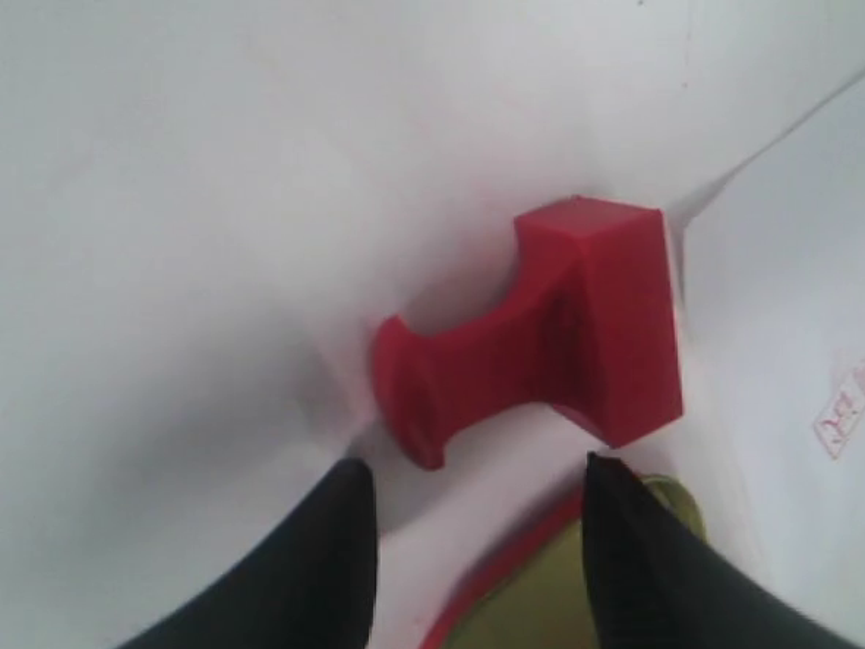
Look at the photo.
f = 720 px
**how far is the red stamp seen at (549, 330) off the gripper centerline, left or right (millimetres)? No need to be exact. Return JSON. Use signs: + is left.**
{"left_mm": -13}

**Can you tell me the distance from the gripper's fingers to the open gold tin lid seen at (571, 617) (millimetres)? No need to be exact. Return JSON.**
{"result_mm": 59}

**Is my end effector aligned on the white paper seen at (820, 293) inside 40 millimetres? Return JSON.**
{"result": false}

